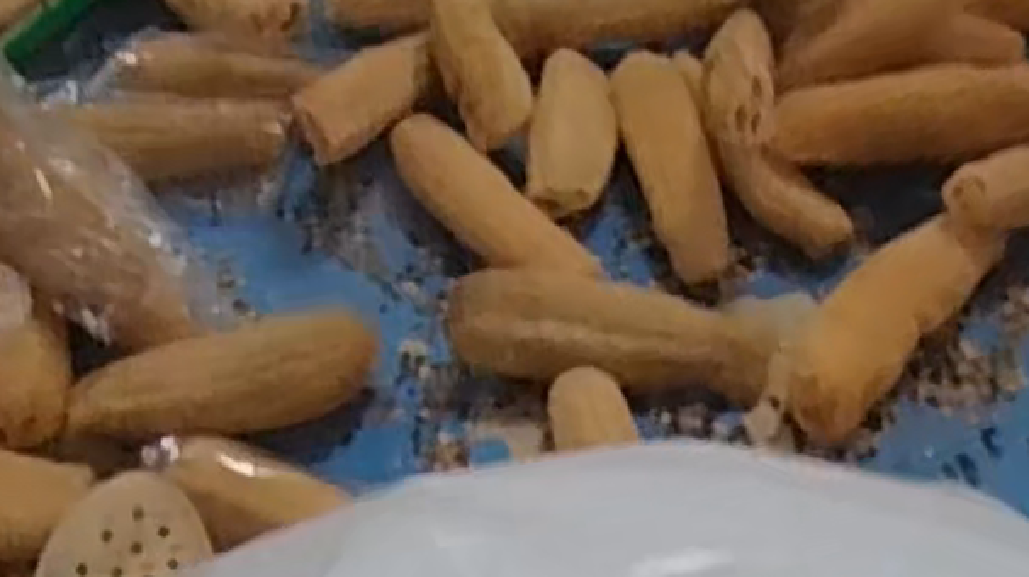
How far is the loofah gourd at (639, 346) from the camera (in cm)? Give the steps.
Opposite edges: (446, 313), (777, 350)
Physical size: about 25.7 cm
Size in pixels = sqrt((777 - 446)^2 + (350 - 313)^2) = 333 px
Focal length: about 1350 px
Distance from the camera = focal length * physical size / size in pixels = 1350 * 25.7 / 333 = 104.2 cm
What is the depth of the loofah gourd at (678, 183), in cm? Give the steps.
Opposite edges: (639, 51), (706, 284)
Physical size: about 20.8 cm
Size in pixels = sqrt((706 - 639)^2 + (284 - 51)^2) = 242 px
Distance from the camera = focal length * physical size / size in pixels = 1350 * 20.8 / 242 = 116.0 cm
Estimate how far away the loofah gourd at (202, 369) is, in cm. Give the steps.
Opposite edges: (67, 408), (377, 357)
Physical size: about 23.7 cm
Size in pixels = sqrt((377 - 67)^2 + (408 - 357)^2) = 314 px
Distance from the camera = focal length * physical size / size in pixels = 1350 * 23.7 / 314 = 101.9 cm
